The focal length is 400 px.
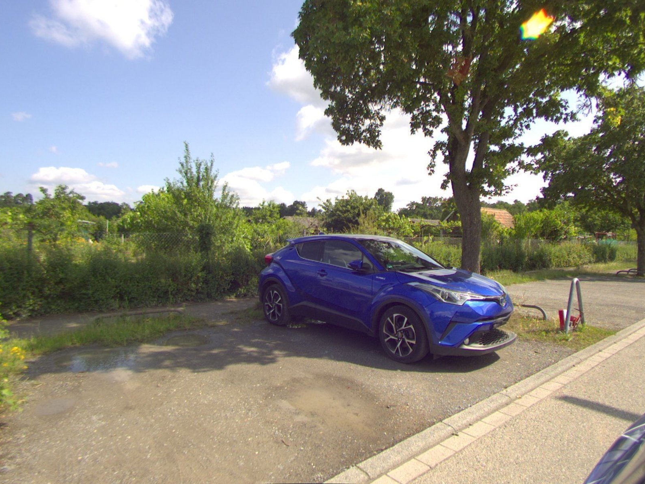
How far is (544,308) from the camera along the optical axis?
307 inches

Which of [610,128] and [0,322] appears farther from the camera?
[610,128]

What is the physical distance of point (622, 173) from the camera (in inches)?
681

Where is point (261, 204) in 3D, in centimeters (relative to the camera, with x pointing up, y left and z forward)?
(347, 589, 3829)

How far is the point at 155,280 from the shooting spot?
8175 mm

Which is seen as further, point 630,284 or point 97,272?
point 630,284

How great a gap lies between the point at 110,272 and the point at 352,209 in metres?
20.4

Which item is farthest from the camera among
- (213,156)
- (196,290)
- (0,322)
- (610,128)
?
(610,128)

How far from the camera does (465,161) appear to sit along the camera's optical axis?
25.5ft

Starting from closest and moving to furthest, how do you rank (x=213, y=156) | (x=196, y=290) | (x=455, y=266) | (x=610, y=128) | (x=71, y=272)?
(x=455, y=266), (x=71, y=272), (x=196, y=290), (x=213, y=156), (x=610, y=128)

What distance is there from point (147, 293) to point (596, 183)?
18.0 meters

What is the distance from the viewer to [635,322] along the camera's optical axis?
749cm

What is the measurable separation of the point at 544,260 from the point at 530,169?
16124 mm

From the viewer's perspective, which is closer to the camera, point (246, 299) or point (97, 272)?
point (97, 272)

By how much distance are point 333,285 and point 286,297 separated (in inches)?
45.5

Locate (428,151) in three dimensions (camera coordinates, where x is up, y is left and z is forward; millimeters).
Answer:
(1724, -2091, 7962)

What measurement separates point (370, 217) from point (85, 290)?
62.0ft

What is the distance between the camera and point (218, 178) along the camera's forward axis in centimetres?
1438

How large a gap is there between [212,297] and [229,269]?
2.42 ft

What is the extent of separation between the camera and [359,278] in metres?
5.42

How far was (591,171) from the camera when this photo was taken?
16.4 metres

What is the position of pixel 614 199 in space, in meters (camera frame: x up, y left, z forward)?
(1.81, -12.98, 18.15)

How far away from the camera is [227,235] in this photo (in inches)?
557
